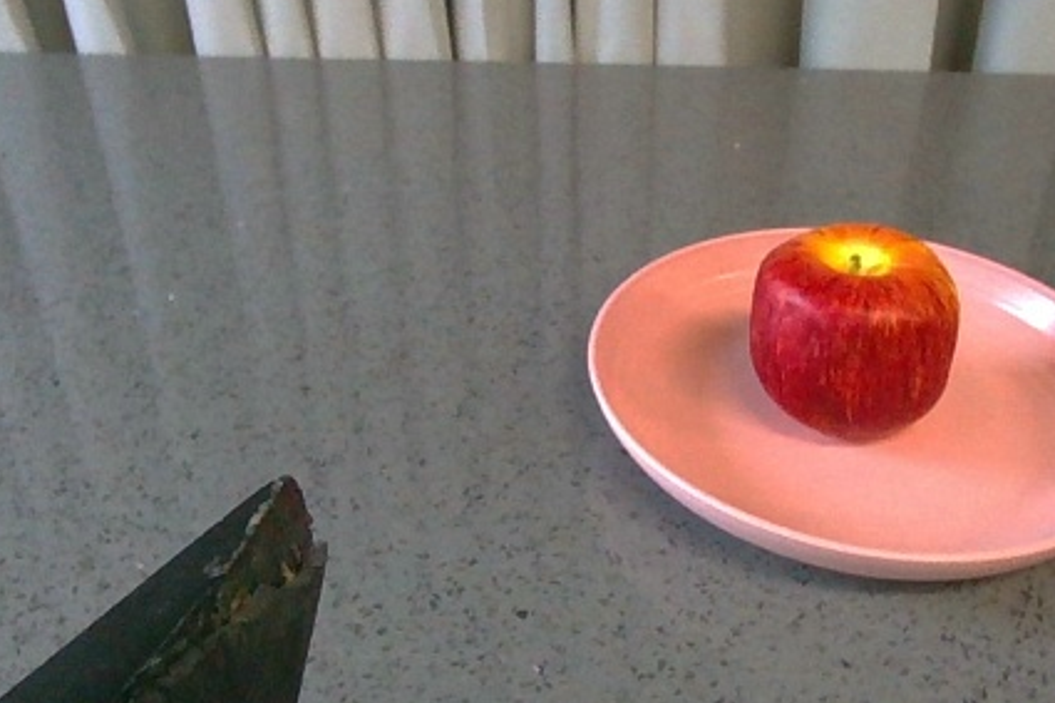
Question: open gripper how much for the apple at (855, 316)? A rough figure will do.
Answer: about 7 cm

